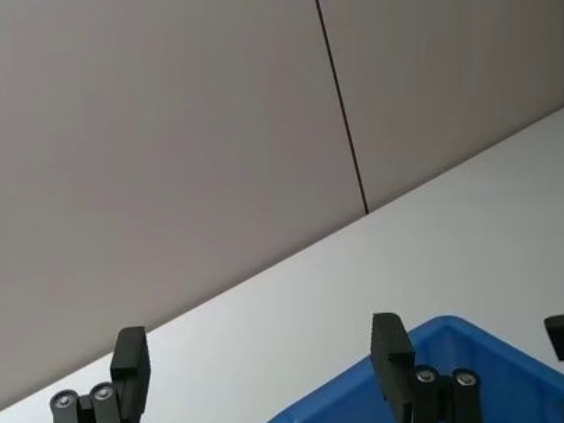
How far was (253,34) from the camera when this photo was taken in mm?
541

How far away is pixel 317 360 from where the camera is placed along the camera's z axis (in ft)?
1.515

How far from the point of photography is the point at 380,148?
2.173 feet

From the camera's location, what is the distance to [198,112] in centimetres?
52.8

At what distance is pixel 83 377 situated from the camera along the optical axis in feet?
1.635

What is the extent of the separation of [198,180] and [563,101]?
558 millimetres

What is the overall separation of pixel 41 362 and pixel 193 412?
16.3 cm

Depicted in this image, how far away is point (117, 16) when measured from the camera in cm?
46.6

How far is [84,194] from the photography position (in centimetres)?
48.6

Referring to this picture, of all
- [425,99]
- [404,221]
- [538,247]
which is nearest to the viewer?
[538,247]

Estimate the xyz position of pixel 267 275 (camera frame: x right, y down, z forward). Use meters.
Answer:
(-0.016, 0.066, 0.585)

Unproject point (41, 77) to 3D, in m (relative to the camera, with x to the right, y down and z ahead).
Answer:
(-0.205, -0.114, 0.444)

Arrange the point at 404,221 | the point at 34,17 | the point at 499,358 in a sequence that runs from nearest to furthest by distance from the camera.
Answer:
the point at 499,358 → the point at 34,17 → the point at 404,221

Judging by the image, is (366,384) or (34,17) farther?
(34,17)

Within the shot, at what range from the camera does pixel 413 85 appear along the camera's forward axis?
0.664 m

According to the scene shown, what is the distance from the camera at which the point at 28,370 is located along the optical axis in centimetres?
49.3

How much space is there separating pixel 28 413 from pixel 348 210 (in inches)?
15.41

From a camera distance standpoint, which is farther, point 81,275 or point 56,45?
point 81,275

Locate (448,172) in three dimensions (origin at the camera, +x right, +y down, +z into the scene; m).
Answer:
(0.208, -0.051, 0.713)

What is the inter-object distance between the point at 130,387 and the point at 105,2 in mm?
395

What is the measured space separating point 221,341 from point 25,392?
0.183 metres

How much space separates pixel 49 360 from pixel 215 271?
0.590 ft

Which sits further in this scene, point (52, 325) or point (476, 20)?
point (476, 20)
